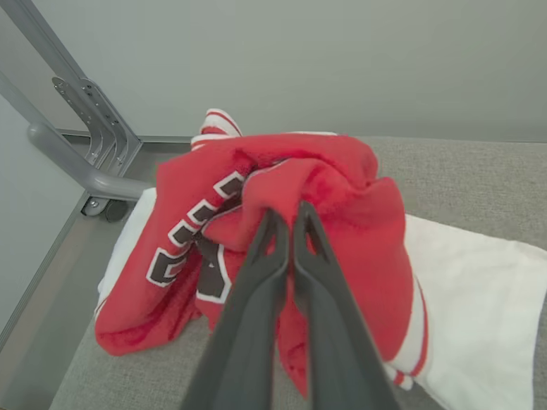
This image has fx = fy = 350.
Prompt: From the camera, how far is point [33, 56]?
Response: The camera is separated from point [33, 56] by 56.9 centimeters.

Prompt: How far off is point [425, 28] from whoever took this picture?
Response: The distance between the lens and point [425, 28] is 44.3 centimeters.

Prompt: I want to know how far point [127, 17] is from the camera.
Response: The range from the camera to point [127, 17] is 53.4 centimeters.

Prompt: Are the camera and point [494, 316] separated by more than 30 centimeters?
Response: no

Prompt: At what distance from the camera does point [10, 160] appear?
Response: From the lens, point [10, 160] is about 54.5 centimeters away.

